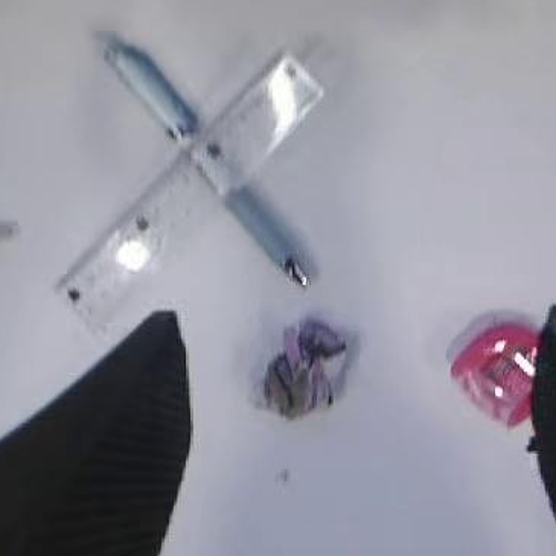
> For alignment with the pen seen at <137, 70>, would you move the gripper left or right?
For the pen seen at <137, 70>, it's left.
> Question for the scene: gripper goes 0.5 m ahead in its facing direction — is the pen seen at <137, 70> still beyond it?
No
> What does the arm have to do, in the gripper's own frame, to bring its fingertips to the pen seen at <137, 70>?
It's 0.092 m to the left, 0.023 m down and 0.223 m forward in the gripper's frame.
